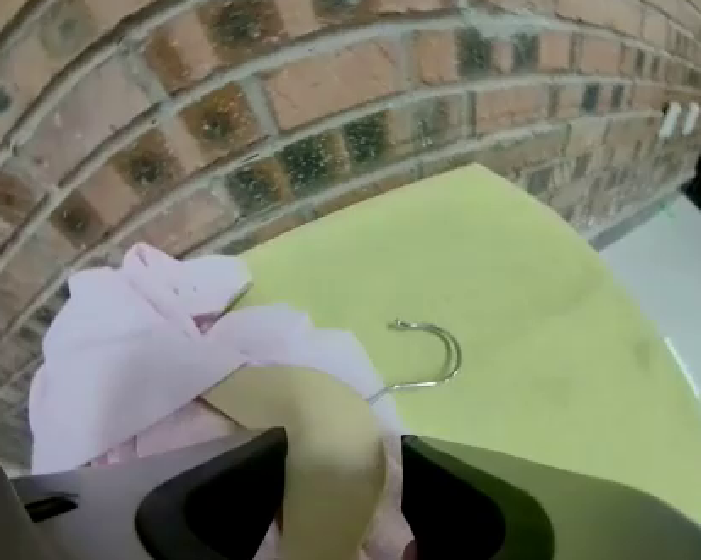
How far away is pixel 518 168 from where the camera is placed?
0.29 metres

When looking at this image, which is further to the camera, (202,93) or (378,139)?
(378,139)

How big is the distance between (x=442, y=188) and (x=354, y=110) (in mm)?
112

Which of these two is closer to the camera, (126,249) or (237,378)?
(237,378)

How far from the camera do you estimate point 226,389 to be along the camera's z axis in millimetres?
117

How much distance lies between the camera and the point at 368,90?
0.600 feet

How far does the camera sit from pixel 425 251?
0.20 metres

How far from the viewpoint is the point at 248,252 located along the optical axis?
23.9 cm

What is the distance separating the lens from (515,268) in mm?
178

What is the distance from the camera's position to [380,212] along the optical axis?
9.39 inches

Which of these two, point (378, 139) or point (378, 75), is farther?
point (378, 139)

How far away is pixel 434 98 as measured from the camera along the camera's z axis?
202 mm

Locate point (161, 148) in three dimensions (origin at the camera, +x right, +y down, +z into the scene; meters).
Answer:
(-0.139, -0.103, 0.155)

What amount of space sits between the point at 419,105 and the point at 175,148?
0.20 metres

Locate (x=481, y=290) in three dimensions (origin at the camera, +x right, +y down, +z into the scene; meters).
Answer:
(0.094, 0.006, 0.172)

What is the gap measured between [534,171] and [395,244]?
26.3cm

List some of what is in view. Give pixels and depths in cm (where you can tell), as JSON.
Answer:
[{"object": "yellow-green mat", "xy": [546, 315], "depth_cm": 14.9}, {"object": "pink clothing", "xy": [131, 354]}, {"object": "brick wall", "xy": [224, 58]}]

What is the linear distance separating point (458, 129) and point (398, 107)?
0.07 metres
